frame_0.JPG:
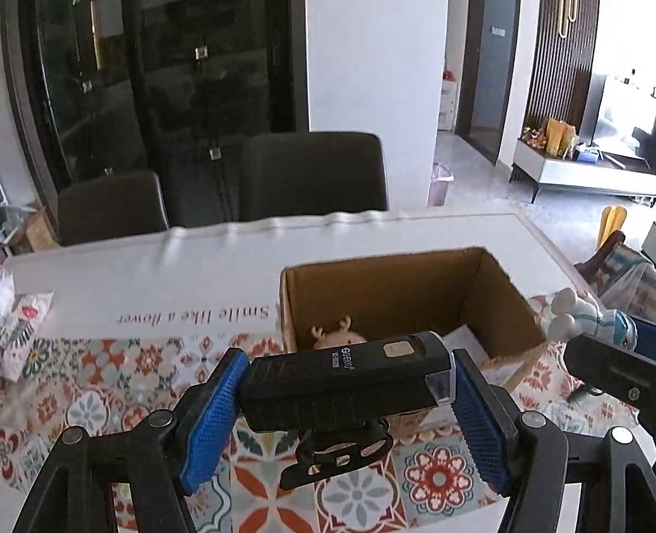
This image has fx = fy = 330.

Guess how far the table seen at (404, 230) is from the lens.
65.7 cm.
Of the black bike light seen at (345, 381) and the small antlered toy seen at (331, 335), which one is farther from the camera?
The small antlered toy.
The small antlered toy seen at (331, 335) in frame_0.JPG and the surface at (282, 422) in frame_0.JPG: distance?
28.7 cm.
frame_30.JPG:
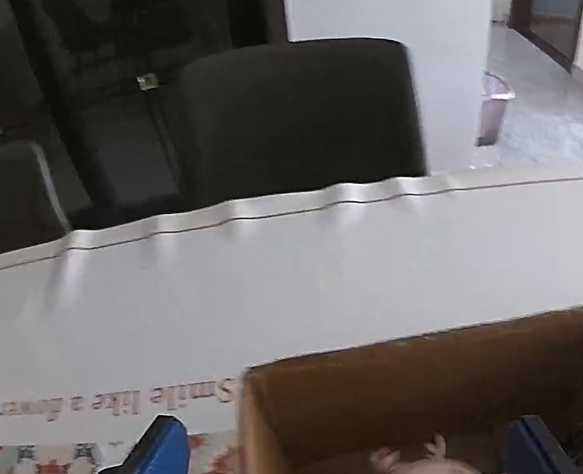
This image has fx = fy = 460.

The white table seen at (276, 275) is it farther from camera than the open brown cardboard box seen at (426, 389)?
Yes.
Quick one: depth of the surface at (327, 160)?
72.2 cm.
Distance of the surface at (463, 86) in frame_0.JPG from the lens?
305.4 cm.
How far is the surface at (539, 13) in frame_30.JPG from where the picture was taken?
295.2 cm.
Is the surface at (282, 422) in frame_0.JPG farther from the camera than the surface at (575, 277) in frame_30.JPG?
No.
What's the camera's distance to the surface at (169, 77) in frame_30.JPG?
140.7 cm.
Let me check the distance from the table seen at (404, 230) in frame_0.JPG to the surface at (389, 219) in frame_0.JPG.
4.9 cm.
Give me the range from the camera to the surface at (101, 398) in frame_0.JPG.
37.5 cm.
